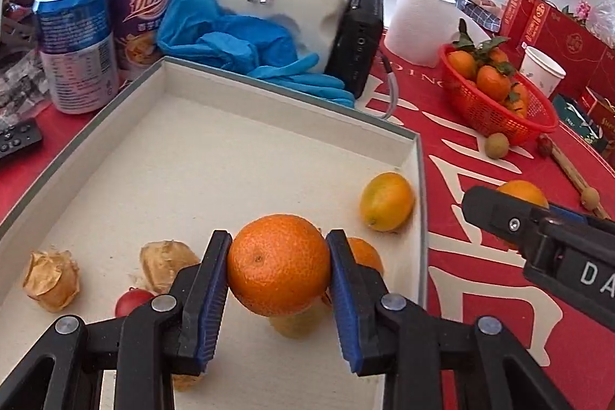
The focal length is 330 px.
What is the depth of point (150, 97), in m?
0.243
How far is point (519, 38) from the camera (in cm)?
116.2
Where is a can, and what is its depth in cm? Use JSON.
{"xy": [76, 43], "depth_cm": 19.7}
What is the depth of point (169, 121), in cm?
24.3
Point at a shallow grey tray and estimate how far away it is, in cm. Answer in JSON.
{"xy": [286, 108], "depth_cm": 24.6}
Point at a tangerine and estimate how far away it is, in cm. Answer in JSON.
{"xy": [280, 264], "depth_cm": 9.6}
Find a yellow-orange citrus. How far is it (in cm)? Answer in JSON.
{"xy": [386, 200], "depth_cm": 18.4}
